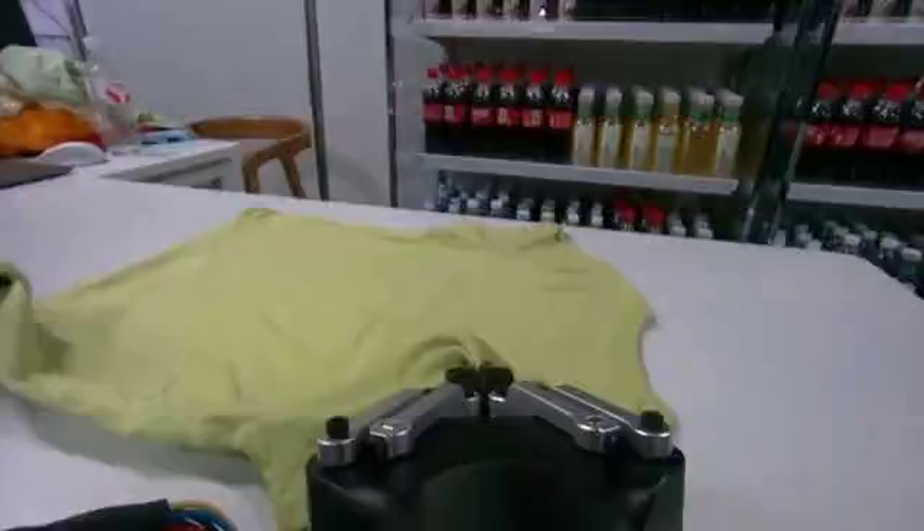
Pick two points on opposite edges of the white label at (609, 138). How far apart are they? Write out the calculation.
Physical size ≈ 12.0 cm
Opposite edges: (606, 167), (611, 121)
Size in the image = √((611 - 606)² + (167 - 121)²) = 46 px
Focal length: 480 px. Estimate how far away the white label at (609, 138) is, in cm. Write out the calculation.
Depth = focal length · physical size / size in the image = 480 · 12.0 / 46 = 125.2 cm
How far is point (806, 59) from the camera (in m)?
1.022
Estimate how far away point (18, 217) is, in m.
0.642
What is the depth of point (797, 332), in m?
0.415
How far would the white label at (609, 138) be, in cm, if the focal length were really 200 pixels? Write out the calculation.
Depth = focal length · physical size / size in the image = 200 · 12.0 / 46 = 52.2 cm
